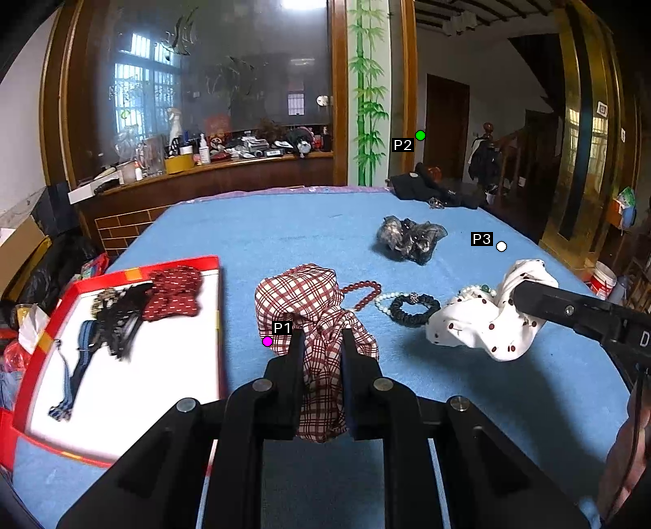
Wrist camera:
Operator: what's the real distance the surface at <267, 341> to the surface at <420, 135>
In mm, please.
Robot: approx. 4745 mm
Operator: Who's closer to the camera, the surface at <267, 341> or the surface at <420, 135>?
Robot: the surface at <267, 341>
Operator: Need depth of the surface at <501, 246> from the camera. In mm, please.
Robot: approx. 406 mm
